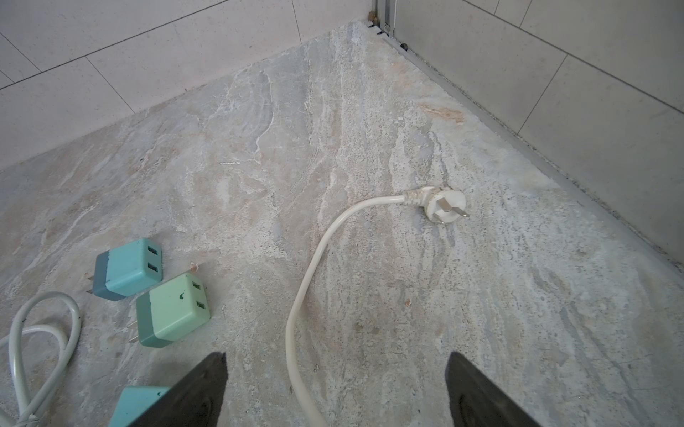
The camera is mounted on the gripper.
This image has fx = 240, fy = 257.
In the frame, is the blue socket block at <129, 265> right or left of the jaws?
left
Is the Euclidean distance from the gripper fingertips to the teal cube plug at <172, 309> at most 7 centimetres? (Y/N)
N
